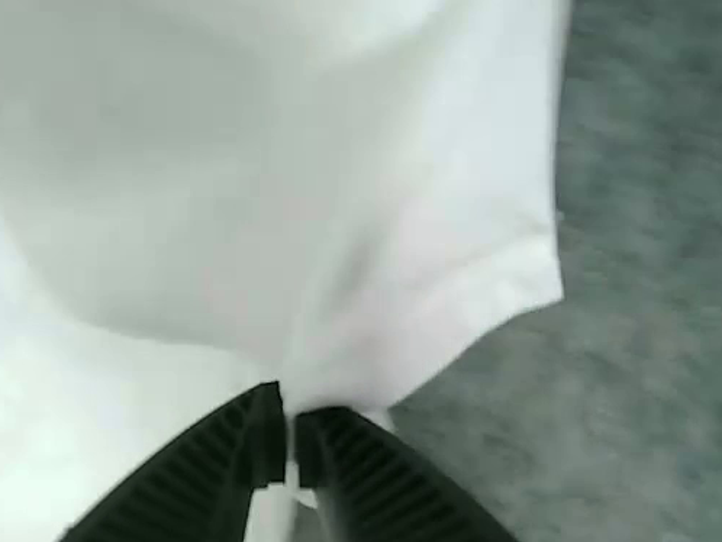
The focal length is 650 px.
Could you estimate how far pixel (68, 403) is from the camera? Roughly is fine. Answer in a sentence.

Pixel (68, 403) lies at roughly 16 cm from the camera.

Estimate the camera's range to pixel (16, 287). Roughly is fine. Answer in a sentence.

From the viewpoint of this photo, pixel (16, 287) is 16 cm away.

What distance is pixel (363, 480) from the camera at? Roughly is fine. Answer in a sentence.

Pixel (363, 480) appears at a camera distance of 10 cm.

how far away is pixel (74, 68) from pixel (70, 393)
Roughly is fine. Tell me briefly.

Straight-line distance, pixel (70, 393) to pixel (74, 68): 8 cm.

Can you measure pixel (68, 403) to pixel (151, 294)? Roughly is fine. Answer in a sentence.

Taking depth into account, pixel (68, 403) and pixel (151, 294) are 4 cm apart.

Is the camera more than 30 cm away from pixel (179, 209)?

no

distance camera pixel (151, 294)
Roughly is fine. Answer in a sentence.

From where the picture was taken, pixel (151, 294) is about 16 cm away.

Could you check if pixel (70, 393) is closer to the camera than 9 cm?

no

